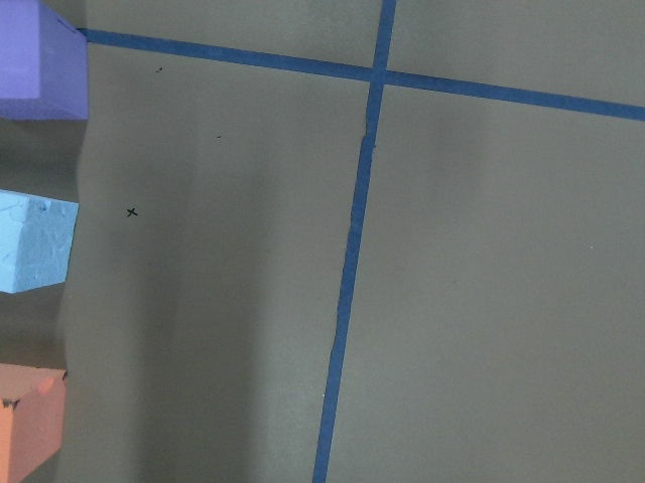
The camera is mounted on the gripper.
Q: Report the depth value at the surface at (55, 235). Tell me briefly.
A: Roughly 32.2 cm.
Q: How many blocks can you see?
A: Three blocks
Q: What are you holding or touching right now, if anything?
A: I can't see my gripper or anything being held in this view.
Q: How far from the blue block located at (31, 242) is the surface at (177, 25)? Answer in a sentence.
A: It's about 18.2 cm.
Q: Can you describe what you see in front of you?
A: I see a plain grey surface with two strips of blue tape crossing near the top. Along the left edge, partly cut off, are a purple block, a light blue block and a salmon-orange block. There are a few small dark marks on the surface, including one shaped like an x.
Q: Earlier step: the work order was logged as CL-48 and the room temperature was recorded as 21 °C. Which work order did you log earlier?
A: The work order I logged was CL-48.
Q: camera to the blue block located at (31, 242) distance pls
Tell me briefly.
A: 29.4 cm.
